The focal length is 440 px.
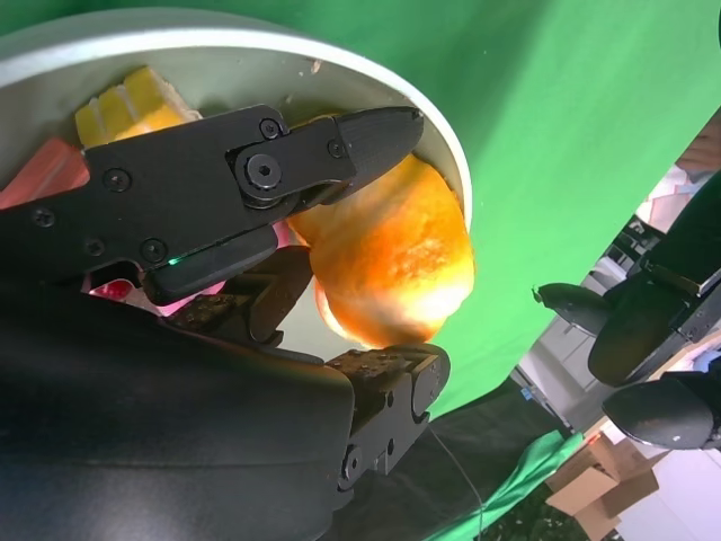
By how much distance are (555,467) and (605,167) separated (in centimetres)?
95.8

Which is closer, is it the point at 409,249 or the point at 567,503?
the point at 409,249

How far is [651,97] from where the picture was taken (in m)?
0.353

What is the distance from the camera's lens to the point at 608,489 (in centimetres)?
187.4

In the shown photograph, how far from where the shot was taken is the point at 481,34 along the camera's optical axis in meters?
0.226

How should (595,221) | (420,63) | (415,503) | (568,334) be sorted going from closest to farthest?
(420,63) → (595,221) → (415,503) → (568,334)

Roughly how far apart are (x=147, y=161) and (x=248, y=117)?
0.020m

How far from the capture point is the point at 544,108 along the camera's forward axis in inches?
11.61

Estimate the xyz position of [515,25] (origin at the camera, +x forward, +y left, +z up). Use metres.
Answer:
(0.234, -0.081, 0.132)

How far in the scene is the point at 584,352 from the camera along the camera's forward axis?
6.088 ft

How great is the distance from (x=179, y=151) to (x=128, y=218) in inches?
0.55

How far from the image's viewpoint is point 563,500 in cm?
197.9

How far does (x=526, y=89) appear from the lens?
273mm

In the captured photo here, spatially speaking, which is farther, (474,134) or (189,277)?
(474,134)

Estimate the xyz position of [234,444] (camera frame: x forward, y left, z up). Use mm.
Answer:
(61, 18, -25)

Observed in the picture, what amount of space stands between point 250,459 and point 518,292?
1.499ft

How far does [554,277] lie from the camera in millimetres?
508

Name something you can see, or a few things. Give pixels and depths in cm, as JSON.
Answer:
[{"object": "bread", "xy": [388, 253], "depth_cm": 15.0}]
